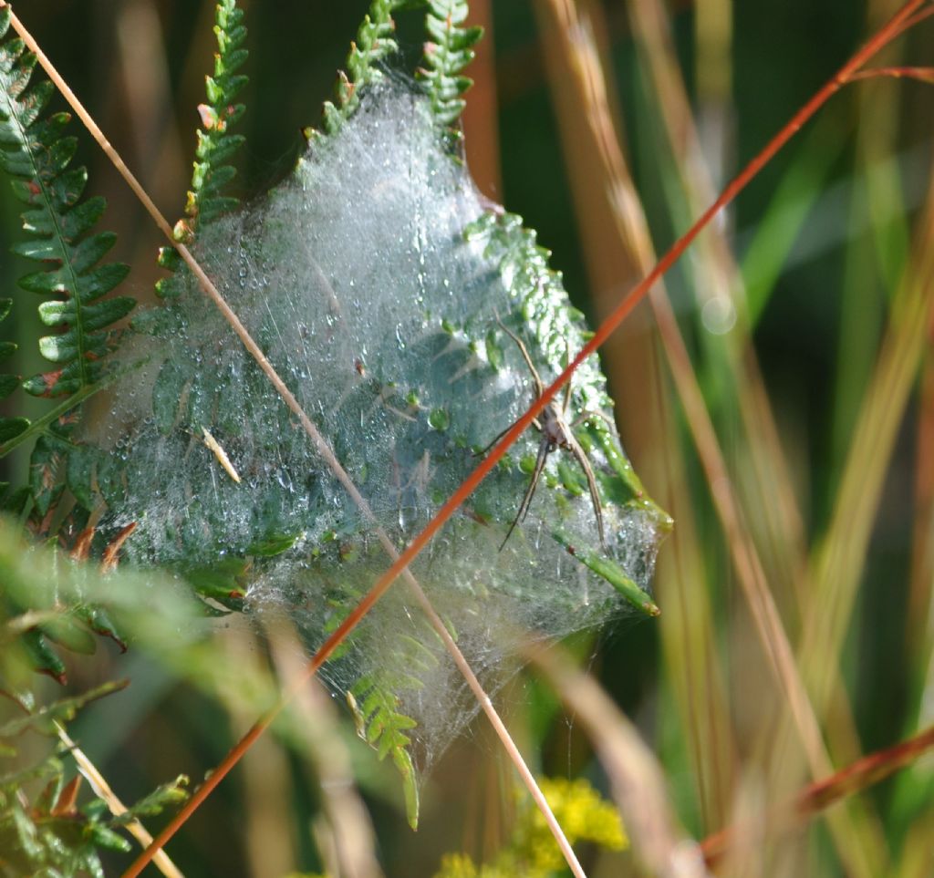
Am I right that the spider web seen at (381, 415) is wider than 6.6 cm? Reply YES or NO.
=> YES.
Give the 3D distance separating the spider web seen at (381, 415) and the spider seen at (552, 443).
=> 3.3 cm.
What is the longest dimension of the spider?
=> 4.5 cm.
